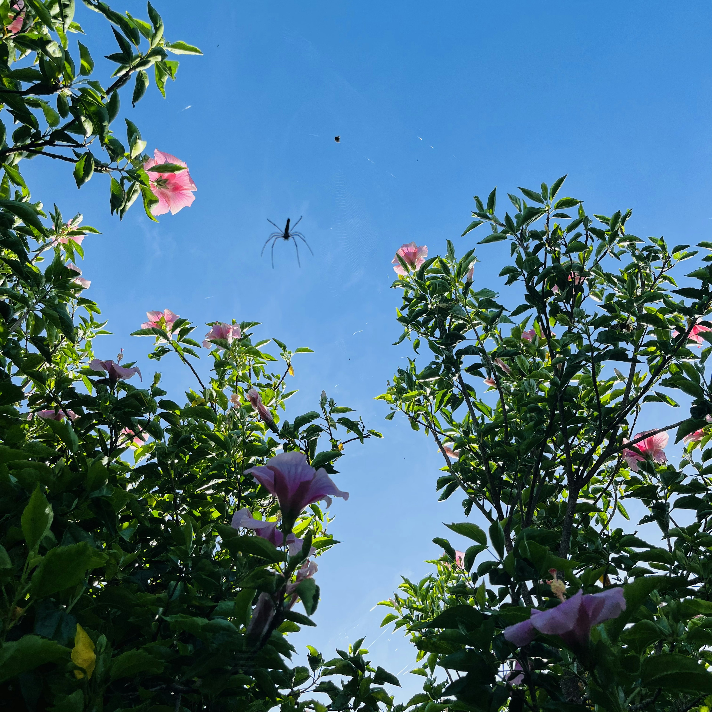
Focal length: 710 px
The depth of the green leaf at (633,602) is 0.63 m.
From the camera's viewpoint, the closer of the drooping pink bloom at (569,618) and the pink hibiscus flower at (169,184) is the drooping pink bloom.
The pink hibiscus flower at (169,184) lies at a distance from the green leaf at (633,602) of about 0.86 m.
